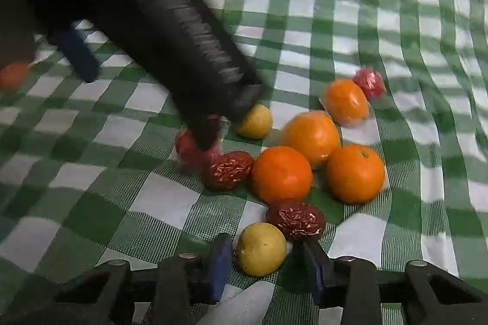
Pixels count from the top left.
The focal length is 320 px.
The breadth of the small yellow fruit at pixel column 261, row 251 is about 0.022 meters.
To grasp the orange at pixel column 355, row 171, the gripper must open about 0.038 meters.
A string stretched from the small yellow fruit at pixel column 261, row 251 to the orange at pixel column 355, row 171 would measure 0.080 meters.
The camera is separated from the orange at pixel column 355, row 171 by 0.190 meters.
